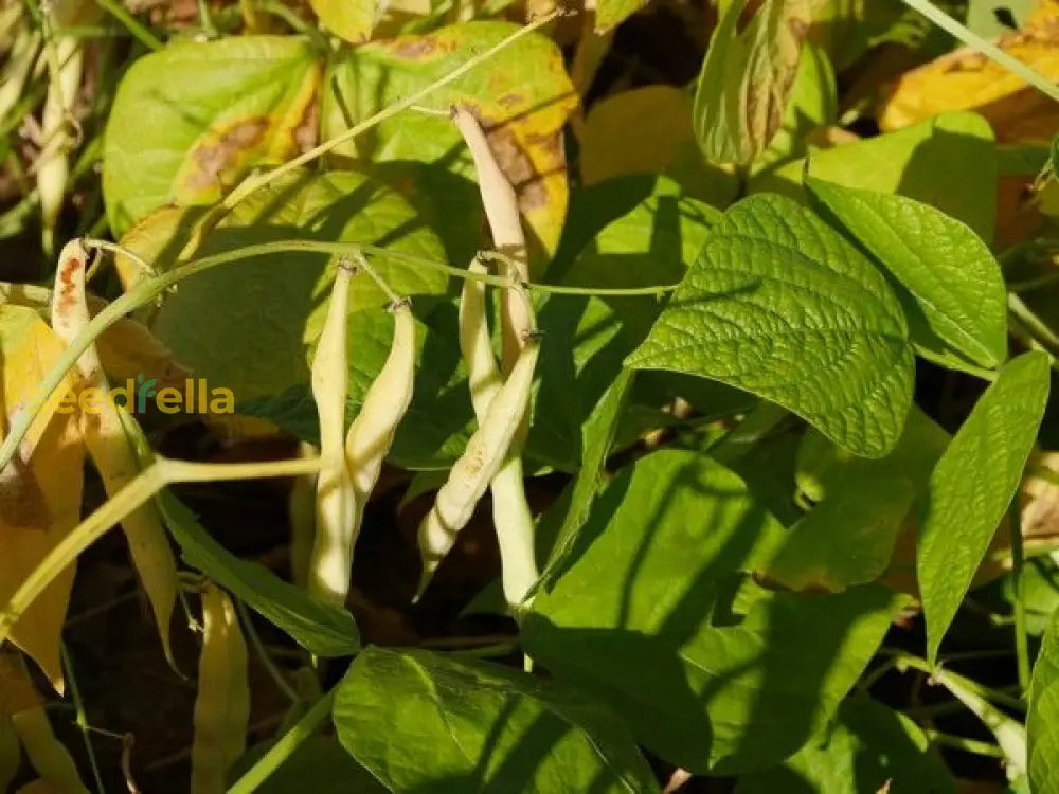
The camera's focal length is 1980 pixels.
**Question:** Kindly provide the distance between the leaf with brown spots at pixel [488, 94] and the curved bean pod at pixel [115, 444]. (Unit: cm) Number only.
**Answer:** 19

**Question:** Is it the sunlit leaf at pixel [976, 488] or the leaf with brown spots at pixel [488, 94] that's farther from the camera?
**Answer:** leaf with brown spots

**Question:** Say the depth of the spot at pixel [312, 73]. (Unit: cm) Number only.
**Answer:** 69

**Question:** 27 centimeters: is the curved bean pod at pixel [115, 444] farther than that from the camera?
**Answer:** Yep.

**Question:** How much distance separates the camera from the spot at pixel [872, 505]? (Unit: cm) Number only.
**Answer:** 58

